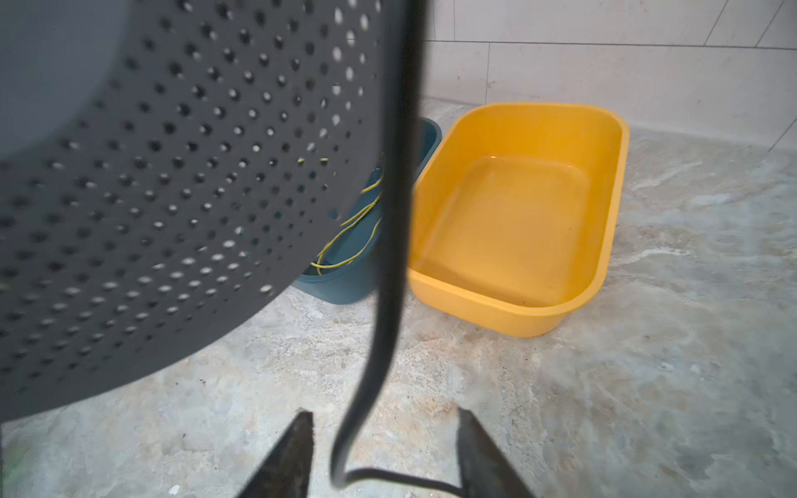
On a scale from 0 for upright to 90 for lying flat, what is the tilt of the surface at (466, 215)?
90°
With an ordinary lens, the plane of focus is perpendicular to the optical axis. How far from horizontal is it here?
41°
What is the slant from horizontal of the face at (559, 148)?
79°
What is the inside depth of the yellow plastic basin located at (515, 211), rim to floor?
6.3 cm
